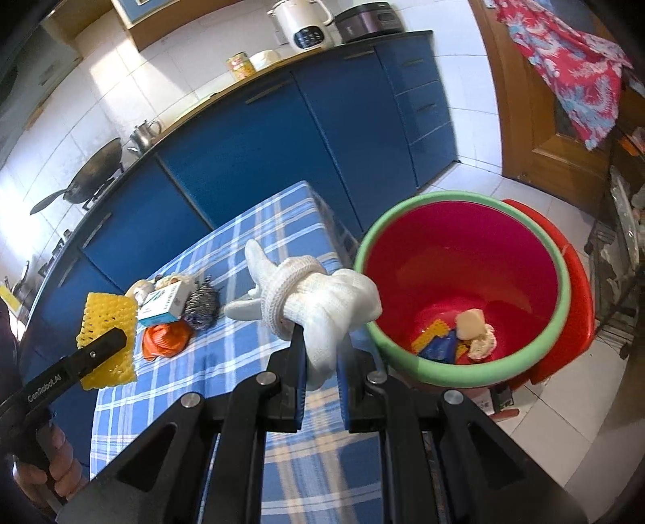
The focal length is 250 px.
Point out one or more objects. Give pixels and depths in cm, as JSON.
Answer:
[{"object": "steel scourer", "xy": [201, 302], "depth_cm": 28.0}, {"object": "knotted white glove", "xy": [318, 298], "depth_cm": 10.8}]

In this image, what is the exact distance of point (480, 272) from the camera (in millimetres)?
338

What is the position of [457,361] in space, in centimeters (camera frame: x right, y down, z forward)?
(23.3, 16.2, 35.5)

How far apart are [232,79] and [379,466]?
135.7 centimetres

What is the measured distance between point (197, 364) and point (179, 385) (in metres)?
0.04

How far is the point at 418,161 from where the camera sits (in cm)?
102.3

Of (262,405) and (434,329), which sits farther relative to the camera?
(434,329)

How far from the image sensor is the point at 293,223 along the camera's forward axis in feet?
1.20

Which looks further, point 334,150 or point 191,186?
point 334,150

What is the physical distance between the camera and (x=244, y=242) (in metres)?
0.39

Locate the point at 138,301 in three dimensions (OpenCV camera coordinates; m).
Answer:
(-0.373, 0.070, 0.403)

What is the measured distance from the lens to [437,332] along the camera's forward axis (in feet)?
1.32

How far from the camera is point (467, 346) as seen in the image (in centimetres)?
36.3

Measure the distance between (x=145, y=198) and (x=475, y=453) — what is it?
785mm

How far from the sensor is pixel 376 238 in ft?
0.97

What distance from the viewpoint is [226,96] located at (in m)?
0.54

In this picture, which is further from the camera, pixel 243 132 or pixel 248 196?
pixel 248 196

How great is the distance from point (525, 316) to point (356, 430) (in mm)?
346
